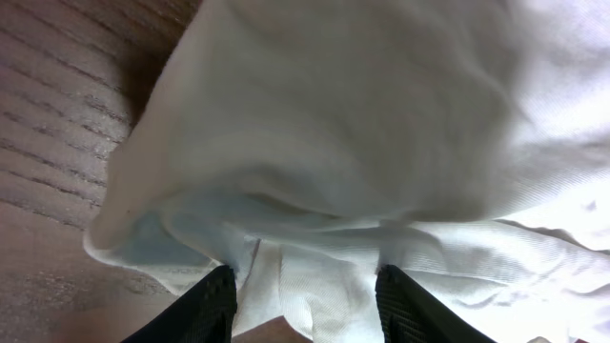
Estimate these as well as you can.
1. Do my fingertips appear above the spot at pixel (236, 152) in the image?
No.
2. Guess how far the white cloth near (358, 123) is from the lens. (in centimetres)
Measured from the camera, the white cloth near (358, 123) is 8.6 cm away.
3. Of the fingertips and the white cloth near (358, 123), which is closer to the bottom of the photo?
The fingertips are closer to the bottom edge than the white cloth near (358, 123).
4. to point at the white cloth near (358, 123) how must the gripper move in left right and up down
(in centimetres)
The end effector points straight at the white cloth near (358, 123) after shifting 1.5 cm to the right and 4.7 cm up.
